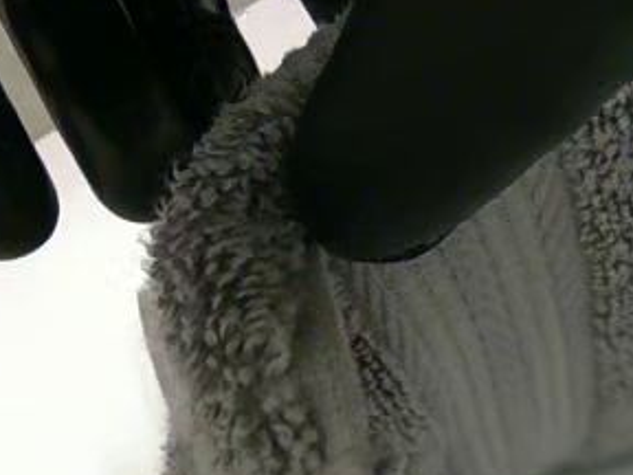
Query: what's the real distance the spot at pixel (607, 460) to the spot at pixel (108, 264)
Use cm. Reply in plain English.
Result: Measured point to point, the spot at pixel (607, 460) and the spot at pixel (108, 264) are 31.2 centimeters apart.
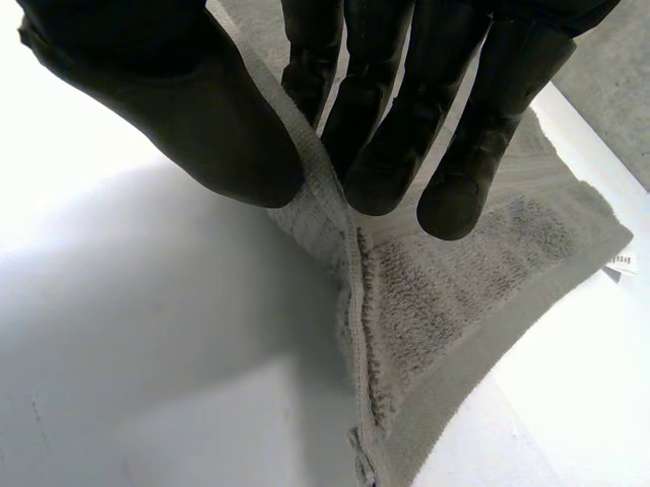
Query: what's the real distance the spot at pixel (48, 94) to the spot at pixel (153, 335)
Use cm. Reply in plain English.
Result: Measured point to point, the spot at pixel (48, 94) and the spot at pixel (153, 335) are 9.4 centimeters apart.
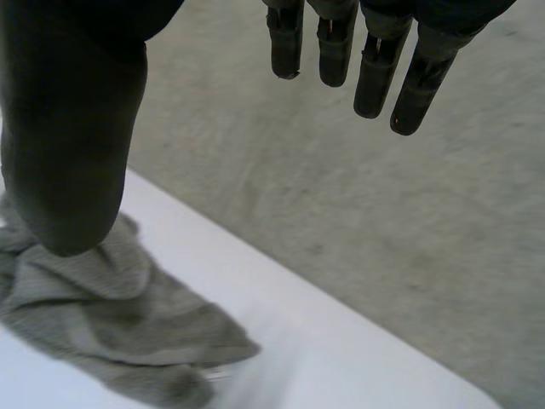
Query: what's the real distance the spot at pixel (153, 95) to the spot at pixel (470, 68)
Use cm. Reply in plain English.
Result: Measured point to point, the spot at pixel (153, 95) and the spot at pixel (470, 68) are 65.0 centimeters apart.
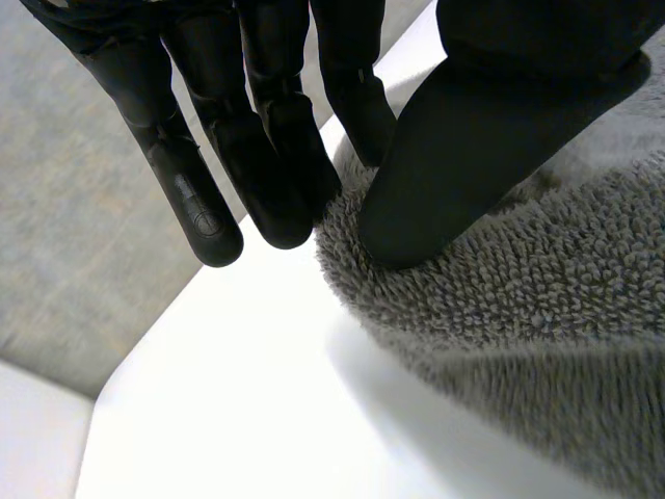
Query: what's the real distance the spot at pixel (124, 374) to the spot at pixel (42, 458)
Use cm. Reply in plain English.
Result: Measured point to point, the spot at pixel (124, 374) and the spot at pixel (42, 458) are 13.0 centimeters apart.
